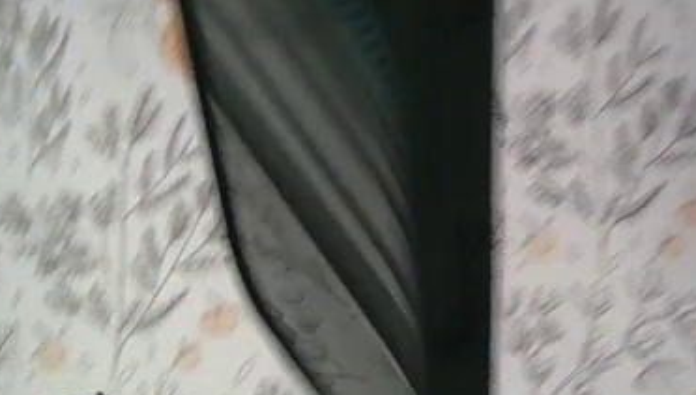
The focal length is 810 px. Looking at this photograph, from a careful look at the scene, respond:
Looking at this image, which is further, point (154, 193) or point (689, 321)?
point (154, 193)

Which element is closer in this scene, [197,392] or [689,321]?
[689,321]

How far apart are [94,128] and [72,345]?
9.0cm

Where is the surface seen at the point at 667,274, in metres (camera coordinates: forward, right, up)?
(0.319, 0.132, -0.032)

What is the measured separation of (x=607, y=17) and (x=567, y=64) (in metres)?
0.03

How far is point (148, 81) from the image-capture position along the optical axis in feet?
1.20

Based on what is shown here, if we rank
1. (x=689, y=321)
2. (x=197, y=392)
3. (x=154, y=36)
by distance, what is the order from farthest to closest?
1. (x=154, y=36)
2. (x=197, y=392)
3. (x=689, y=321)

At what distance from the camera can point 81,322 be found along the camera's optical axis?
355 millimetres

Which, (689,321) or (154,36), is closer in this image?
(689,321)

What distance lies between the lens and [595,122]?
332mm

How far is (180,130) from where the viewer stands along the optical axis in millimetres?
359

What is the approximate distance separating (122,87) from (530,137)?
176 mm

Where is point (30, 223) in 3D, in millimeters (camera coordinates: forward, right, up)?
(364, -129, -10)

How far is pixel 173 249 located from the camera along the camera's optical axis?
1.157 ft

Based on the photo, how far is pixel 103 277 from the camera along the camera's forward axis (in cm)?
35.6

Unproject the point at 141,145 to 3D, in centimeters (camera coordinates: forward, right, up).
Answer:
(36.1, -8.5, 2.3)

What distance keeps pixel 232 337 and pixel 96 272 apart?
0.208 ft

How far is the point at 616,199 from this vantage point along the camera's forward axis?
1.071ft

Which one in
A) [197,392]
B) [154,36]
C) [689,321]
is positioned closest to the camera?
[689,321]

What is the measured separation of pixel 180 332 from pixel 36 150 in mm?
100

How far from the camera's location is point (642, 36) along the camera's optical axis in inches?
13.14

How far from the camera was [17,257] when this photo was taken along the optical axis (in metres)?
0.36

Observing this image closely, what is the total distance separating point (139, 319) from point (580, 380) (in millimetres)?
182
